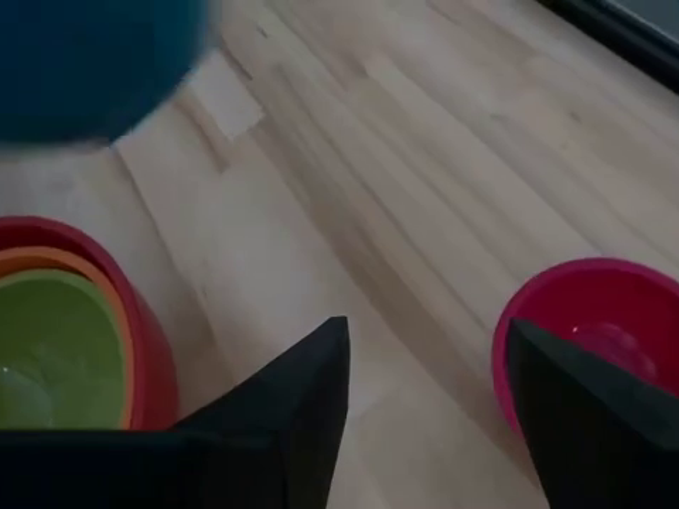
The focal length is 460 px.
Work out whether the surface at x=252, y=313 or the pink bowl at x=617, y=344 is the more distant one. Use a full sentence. Measured from the camera, the farther of the surface at x=252, y=313 and the pink bowl at x=617, y=344 is the surface at x=252, y=313.
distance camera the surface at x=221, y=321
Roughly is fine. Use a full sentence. Measured from the camera, the surface at x=221, y=321 is 35 centimeters away.
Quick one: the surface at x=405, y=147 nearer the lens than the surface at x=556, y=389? No.
